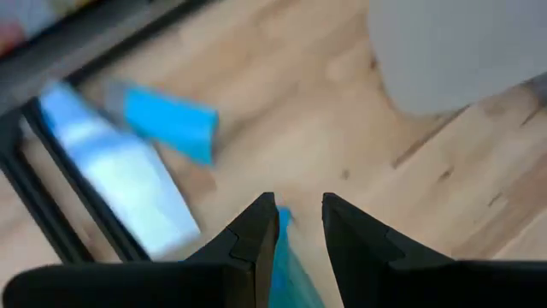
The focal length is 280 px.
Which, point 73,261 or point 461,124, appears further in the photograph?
point 461,124

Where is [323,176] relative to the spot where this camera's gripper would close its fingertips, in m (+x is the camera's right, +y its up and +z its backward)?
(0.055, -0.008, -0.270)

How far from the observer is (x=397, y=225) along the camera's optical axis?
37.3 cm

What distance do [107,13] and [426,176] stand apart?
19.54 inches

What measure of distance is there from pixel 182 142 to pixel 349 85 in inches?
9.75

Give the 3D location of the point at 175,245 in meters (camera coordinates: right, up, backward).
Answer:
(-0.118, -0.105, -0.327)

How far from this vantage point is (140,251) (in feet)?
1.067

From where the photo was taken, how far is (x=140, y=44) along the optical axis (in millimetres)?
399

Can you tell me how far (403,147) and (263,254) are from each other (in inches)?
14.59

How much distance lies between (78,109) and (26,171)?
0.104 m

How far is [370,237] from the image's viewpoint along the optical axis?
0.224 ft

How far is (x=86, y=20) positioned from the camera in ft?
1.217

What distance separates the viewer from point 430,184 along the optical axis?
384 mm

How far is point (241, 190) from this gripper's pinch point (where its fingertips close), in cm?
26.9

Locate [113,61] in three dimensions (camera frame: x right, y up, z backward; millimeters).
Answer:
(-232, 136, -392)

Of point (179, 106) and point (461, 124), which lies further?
point (461, 124)

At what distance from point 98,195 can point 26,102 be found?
0.162 meters

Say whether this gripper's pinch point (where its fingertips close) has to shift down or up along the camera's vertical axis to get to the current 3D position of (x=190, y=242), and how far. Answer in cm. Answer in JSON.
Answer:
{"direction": "down", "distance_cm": 9.1}

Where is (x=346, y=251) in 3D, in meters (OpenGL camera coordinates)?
(0.020, -0.027, -0.079)

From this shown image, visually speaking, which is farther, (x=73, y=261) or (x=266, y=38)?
(x=266, y=38)

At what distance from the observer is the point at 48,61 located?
1.179ft

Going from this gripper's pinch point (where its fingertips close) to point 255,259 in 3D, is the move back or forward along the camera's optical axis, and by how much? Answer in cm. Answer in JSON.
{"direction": "back", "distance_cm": 5.0}

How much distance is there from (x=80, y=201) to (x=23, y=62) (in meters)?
0.197

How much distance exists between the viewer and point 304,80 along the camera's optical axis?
400 millimetres

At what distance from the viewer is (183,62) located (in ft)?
1.303
